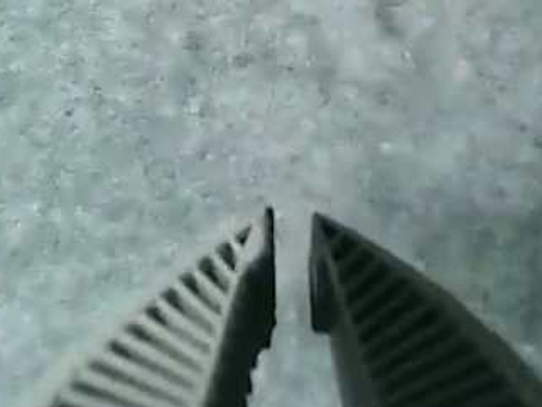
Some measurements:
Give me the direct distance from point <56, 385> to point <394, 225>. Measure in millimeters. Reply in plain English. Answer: It's about 80 mm.
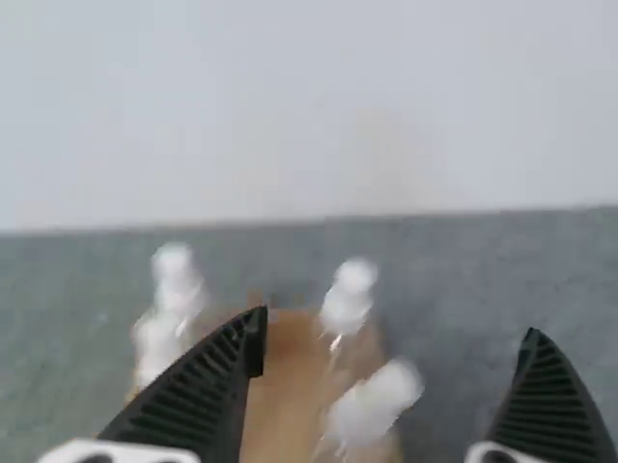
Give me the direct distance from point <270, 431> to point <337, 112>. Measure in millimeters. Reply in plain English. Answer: It's about 244 mm.
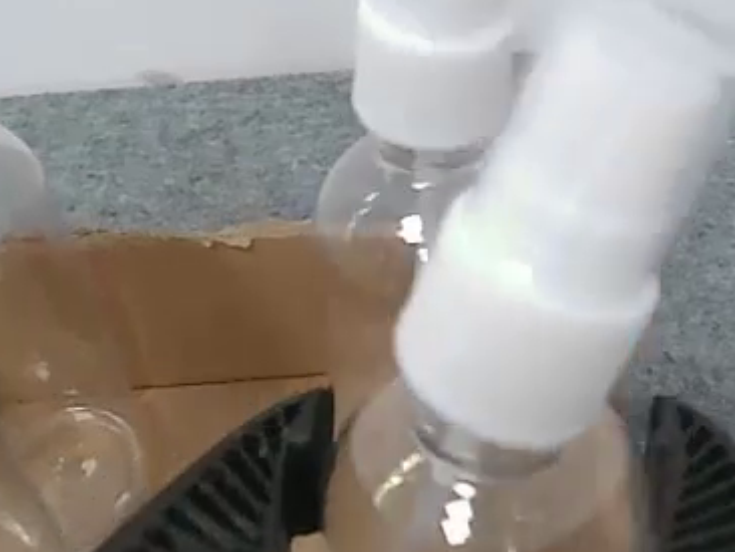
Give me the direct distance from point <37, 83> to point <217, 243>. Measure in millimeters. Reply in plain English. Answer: It's about 170 mm.
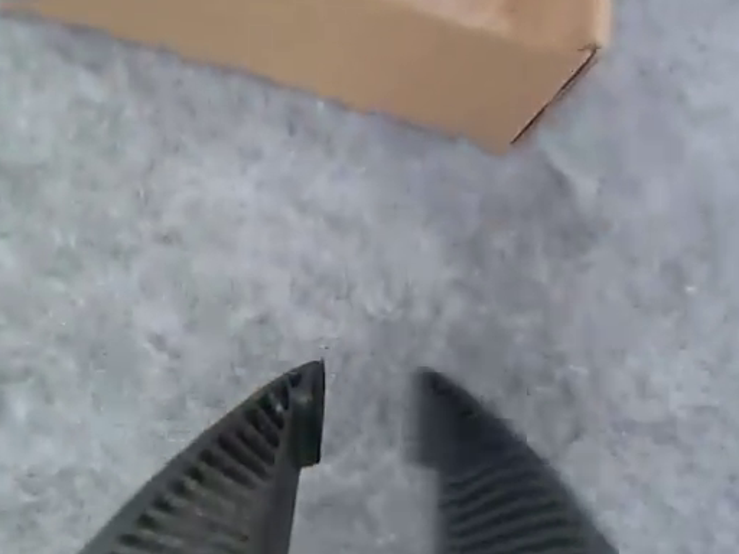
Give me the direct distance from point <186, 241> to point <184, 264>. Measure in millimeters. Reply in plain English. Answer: It's about 6 mm.
